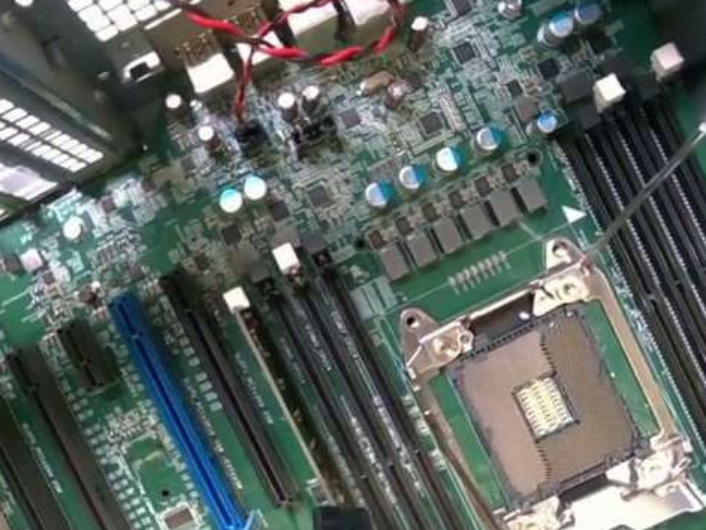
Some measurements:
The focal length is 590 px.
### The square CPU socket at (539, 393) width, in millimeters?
49 mm.

